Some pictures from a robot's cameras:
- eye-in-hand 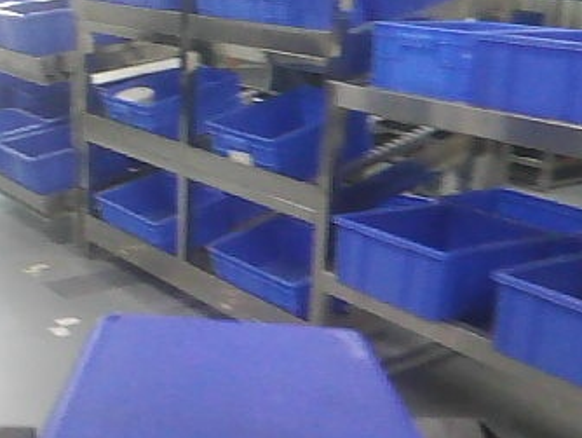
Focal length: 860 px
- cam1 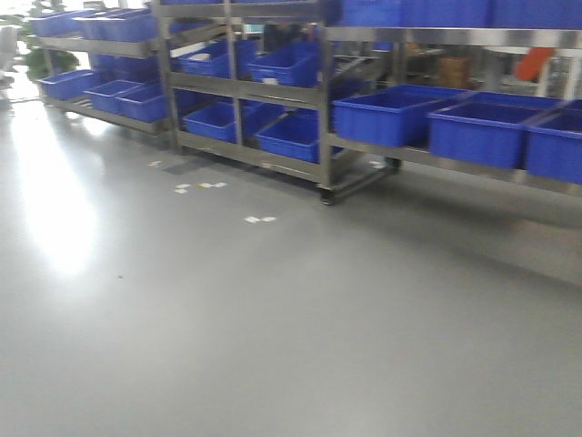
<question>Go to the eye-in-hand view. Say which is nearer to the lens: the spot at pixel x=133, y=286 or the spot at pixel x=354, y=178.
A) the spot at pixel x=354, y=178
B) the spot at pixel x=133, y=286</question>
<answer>A</answer>
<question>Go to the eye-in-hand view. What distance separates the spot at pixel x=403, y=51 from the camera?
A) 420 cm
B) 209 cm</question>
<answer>B</answer>
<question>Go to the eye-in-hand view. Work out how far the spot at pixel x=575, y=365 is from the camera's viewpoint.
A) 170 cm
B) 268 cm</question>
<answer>A</answer>
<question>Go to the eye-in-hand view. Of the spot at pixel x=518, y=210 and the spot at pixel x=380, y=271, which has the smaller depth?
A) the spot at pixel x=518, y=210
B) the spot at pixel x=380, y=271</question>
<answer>B</answer>
